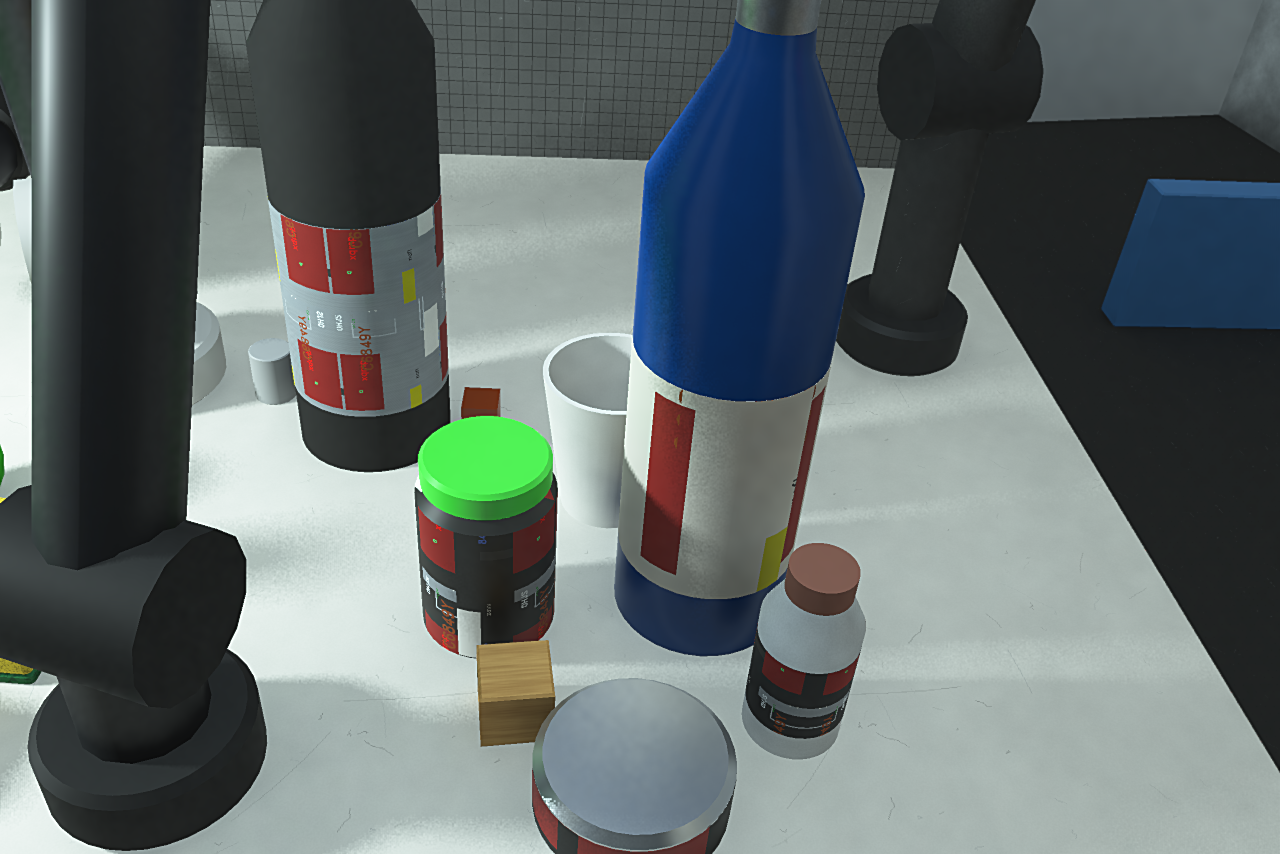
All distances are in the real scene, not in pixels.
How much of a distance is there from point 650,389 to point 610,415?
3.40 inches

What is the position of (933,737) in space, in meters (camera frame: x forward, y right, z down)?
(0.532, 0.136, 0.144)

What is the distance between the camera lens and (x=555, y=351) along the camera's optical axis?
61.1cm

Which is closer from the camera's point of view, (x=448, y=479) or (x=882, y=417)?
(x=448, y=479)

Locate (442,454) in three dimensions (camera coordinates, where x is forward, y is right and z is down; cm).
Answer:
(50.6, -8.7, 1.2)

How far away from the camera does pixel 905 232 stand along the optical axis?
2.388 ft

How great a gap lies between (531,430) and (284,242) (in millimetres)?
171

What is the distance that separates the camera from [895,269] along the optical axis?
2.444 ft

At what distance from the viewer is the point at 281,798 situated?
0.48 m

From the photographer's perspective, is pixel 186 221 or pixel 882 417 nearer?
pixel 186 221

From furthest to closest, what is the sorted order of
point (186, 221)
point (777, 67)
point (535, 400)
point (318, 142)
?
point (535, 400), point (318, 142), point (777, 67), point (186, 221)

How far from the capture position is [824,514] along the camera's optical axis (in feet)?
2.14

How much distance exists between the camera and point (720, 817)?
1.502 ft

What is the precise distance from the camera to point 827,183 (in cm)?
42.6

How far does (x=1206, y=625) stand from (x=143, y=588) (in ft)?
6.17

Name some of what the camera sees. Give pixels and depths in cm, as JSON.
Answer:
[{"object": "cube", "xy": [513, 691], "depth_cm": 49.5}, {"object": "bottle", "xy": [733, 334], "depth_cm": 44.9}]

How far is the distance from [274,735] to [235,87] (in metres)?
0.64

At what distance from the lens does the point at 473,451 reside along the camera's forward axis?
1.672 ft
